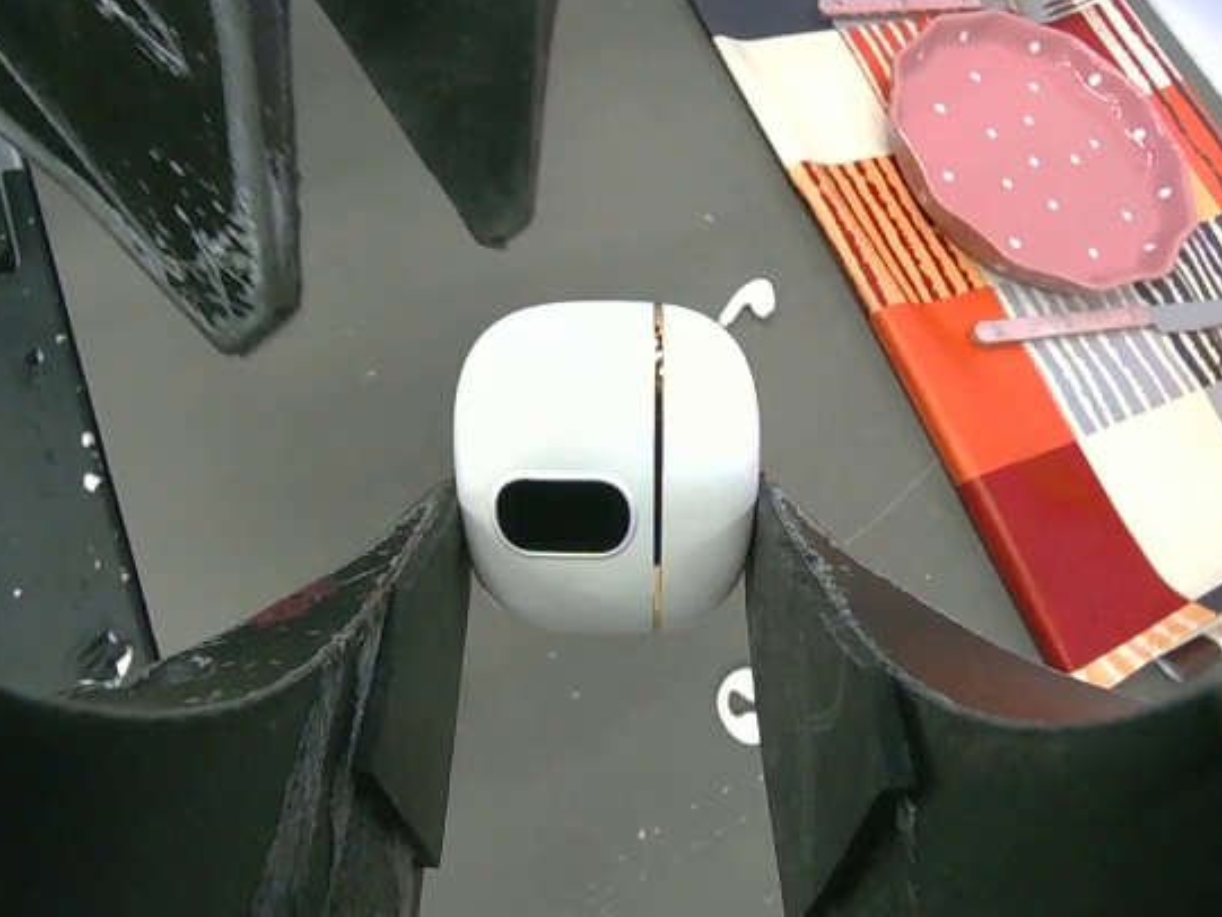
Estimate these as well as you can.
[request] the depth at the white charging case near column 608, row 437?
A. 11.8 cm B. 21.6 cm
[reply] A
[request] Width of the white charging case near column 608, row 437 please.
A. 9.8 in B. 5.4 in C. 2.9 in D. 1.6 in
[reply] D
